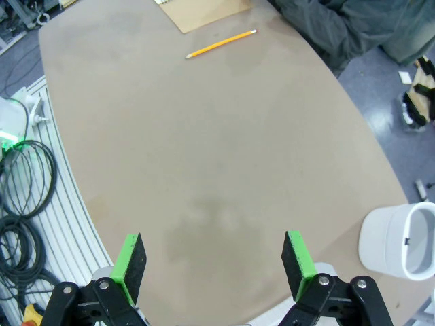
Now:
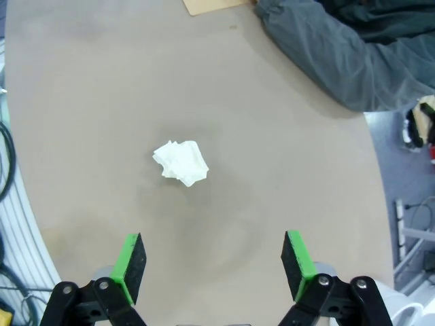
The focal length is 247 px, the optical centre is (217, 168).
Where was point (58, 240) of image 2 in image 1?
[101, 207]
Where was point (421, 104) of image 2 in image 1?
[414, 87]
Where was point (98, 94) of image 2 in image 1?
[127, 93]
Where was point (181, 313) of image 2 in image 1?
[214, 259]
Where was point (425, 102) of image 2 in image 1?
[418, 83]
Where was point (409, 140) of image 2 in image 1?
[411, 121]
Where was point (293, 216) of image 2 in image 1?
[293, 156]
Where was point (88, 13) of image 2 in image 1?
[110, 44]
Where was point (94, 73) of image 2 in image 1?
[122, 80]
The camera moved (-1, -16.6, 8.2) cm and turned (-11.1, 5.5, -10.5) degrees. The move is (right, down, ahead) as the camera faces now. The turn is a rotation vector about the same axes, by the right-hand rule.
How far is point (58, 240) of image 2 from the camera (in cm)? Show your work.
Same point in image 1: (101, 207)
Lens distortion: too large to triangulate
Depth by eye ≈ 31.9 cm
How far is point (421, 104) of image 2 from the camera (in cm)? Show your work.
Same point in image 1: (414, 87)
Lens distortion: too large to triangulate
Depth by eye ≈ 144.7 cm
